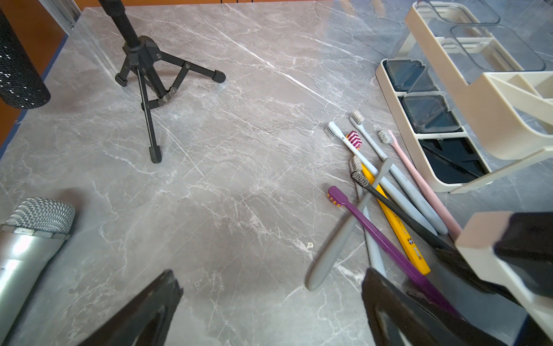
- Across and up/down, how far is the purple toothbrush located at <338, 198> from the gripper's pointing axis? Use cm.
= right by 8.4; down by 5.0
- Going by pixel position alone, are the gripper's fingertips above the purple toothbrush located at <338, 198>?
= no
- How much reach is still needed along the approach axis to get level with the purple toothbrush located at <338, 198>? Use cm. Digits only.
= 13.6
